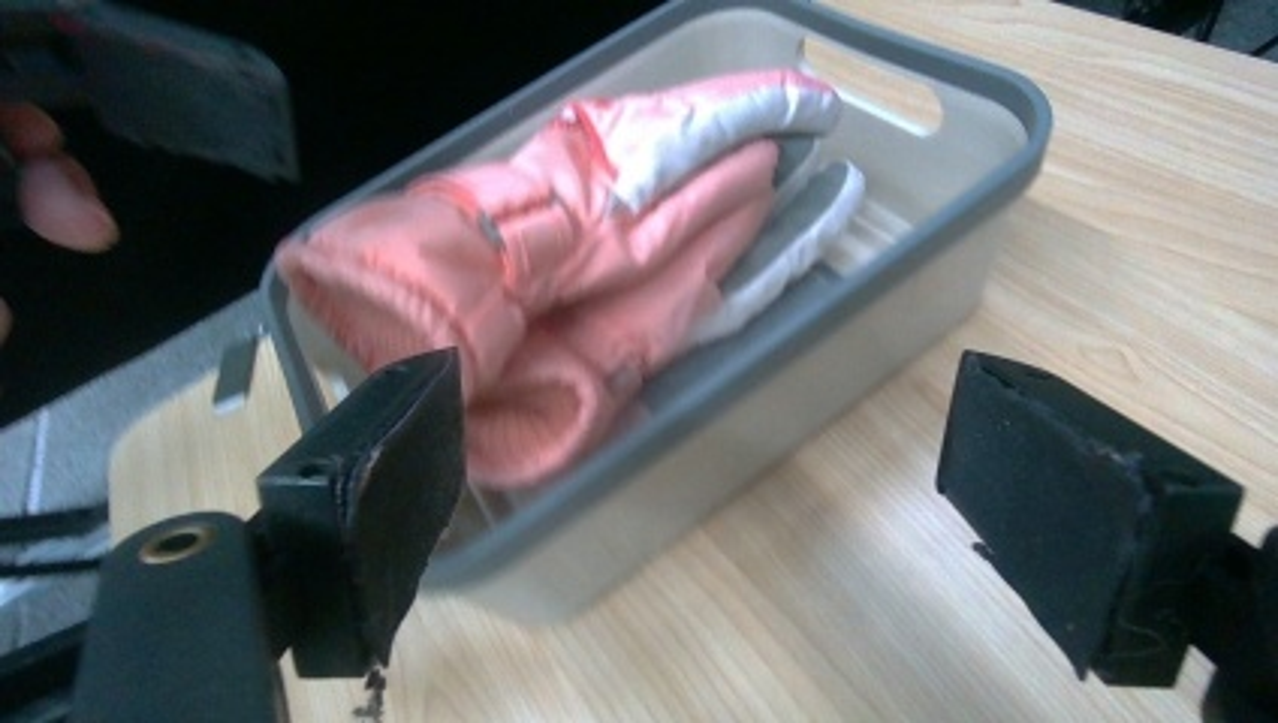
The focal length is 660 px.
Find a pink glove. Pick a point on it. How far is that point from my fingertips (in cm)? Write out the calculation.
Where the fingertips would meet: at (689, 399), depth ≈ 11.2 cm
Pink glove: at (444, 263), depth ≈ 16.2 cm
Forward = object depth − fingertip depth = 16.2 − 11.2 = 5.0 cm
Right of the fingertips ≈ -5.7 cm
Down from the fingertips ≈ -3.1 cm
Straight-line distance = √(forward² + right² + down²) = √(5.0² + (-5.7)² + (-3.1)²) = 8.2 cm
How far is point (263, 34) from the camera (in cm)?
80.7
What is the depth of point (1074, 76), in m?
0.343
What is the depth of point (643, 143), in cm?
21.6
